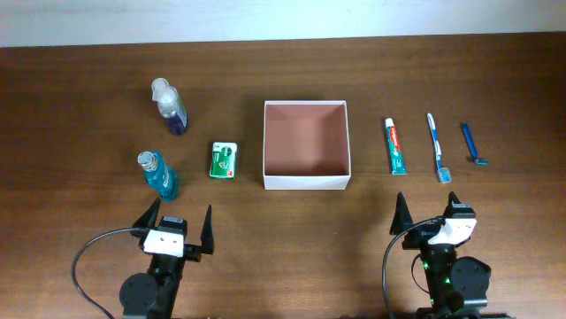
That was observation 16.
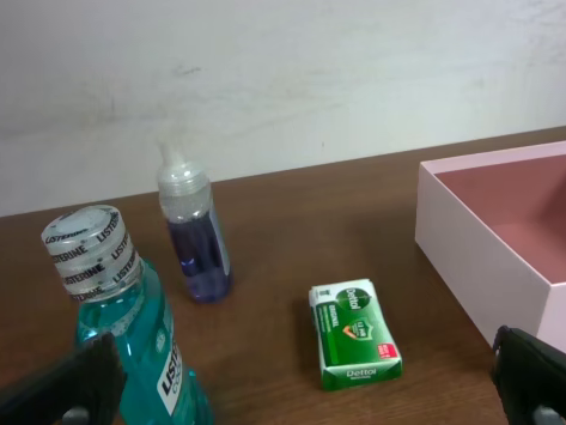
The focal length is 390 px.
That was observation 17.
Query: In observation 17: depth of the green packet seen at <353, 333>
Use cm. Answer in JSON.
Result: {"result_cm": 28.1}
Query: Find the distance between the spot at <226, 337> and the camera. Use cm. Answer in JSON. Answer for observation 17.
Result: {"result_cm": 33.5}
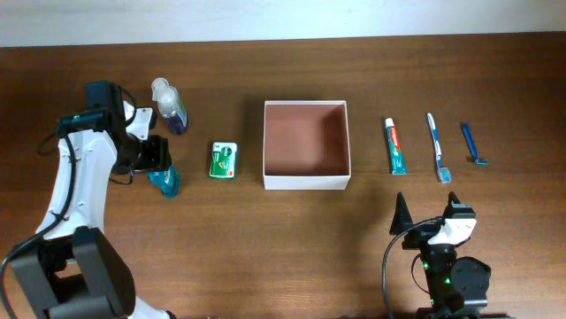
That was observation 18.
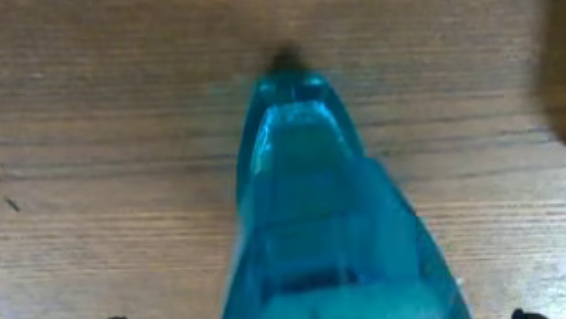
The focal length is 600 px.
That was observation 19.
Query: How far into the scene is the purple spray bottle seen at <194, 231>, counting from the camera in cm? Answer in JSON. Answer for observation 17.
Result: {"result_cm": 33.7}
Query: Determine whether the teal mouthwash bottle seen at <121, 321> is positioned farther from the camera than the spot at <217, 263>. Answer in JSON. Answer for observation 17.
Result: {"result": false}
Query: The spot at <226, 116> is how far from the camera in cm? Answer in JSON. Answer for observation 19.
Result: {"result_cm": 19.8}
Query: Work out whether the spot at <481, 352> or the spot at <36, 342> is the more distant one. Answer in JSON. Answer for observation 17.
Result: {"result": "spot at <36, 342>"}
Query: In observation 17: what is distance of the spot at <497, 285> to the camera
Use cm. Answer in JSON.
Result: {"result_cm": 26.5}
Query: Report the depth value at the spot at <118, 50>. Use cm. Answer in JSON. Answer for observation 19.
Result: {"result_cm": 19.1}
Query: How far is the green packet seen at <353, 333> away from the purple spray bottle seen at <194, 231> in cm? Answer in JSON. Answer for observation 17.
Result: {"result_cm": 15.6}
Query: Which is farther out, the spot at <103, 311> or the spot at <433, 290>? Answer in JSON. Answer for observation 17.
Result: {"result": "spot at <433, 290>"}
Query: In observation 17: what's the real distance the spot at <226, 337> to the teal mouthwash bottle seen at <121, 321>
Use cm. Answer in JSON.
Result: {"result_cm": 17.3}
